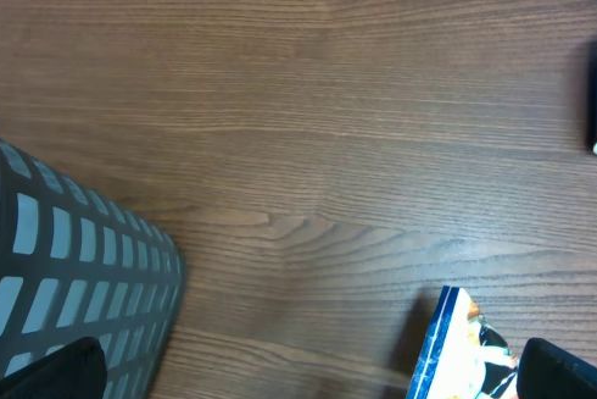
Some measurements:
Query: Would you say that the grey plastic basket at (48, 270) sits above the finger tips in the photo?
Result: Yes
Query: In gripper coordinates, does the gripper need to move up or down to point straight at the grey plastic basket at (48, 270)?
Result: Down
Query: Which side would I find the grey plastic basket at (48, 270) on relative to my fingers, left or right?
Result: Left
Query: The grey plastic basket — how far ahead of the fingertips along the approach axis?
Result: Approximately 84mm
